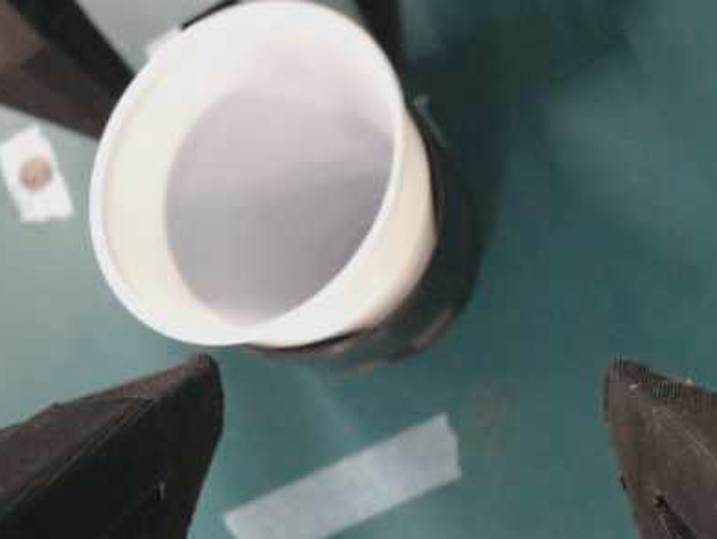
Operator: How much distance separates the camera from the black cup holder at (449, 265)? A rough figure will do. Write numbers in words.
Robot: Thirty centimetres
Operator: What's nearer the camera in this picture, point (59, 162) or point (512, 482)?
Robot: Point (512, 482)
Operator: Is it point (668, 425) or point (162, 129) that's closer to the camera?
Robot: Point (668, 425)
Operator: is point (653, 311) closer than 60 centimetres to the camera
(Y/N)
Robot: Y
Operator: Camera distance of point (59, 295)? A rough figure will do. Write numbers in words.
Robot: Thirty-seven centimetres
